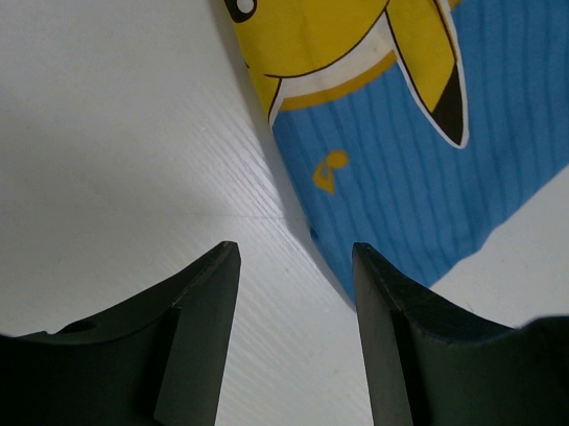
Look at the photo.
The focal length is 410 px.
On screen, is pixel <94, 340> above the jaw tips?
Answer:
No
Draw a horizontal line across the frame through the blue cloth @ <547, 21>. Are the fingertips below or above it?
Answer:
Below
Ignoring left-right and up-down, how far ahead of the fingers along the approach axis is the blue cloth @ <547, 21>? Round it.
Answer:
0.13 metres
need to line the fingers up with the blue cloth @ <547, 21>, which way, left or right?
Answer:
Right
